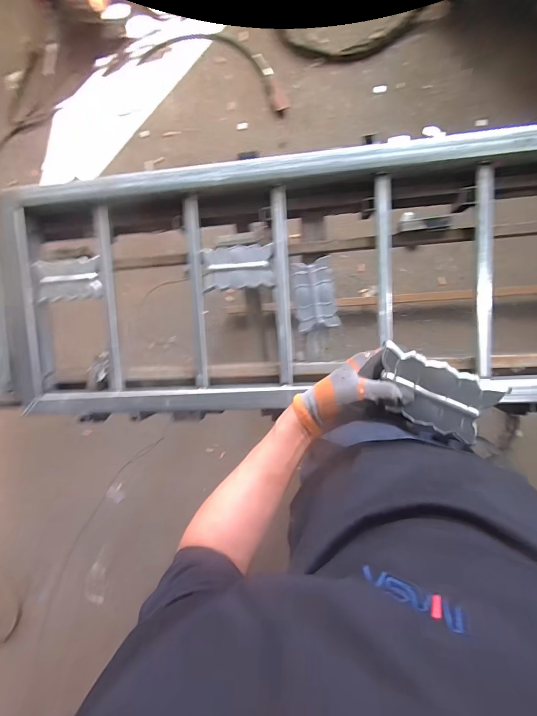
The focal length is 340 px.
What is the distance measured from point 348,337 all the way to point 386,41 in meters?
1.20

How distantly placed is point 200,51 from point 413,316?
59.10 inches

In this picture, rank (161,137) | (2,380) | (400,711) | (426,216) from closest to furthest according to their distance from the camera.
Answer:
(400,711), (426,216), (2,380), (161,137)

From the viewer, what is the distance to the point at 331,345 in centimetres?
143.4

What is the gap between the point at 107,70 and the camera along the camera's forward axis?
1.61 meters

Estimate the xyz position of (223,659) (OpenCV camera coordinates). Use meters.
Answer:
(-0.023, 0.156, 0.177)

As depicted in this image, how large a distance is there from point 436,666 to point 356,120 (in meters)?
1.72

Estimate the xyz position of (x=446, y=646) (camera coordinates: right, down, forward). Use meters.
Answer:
(0.090, 0.146, 0.173)

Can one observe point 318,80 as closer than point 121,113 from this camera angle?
Yes

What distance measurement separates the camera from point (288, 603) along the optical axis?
0.21 m

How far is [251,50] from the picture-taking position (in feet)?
4.82

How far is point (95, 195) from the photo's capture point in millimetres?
663

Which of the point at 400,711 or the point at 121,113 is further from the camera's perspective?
the point at 121,113

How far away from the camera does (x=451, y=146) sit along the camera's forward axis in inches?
22.41

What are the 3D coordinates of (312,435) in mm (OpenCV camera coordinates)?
(57, 99, 439)

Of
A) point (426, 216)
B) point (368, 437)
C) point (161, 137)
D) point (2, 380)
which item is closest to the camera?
point (368, 437)

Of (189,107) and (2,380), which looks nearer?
(2,380)

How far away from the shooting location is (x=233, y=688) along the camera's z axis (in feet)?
0.54

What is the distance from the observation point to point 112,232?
689mm

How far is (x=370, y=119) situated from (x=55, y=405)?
153.3cm

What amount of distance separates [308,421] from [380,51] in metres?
1.69

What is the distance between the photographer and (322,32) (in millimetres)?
1453

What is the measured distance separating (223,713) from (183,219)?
67.2 cm
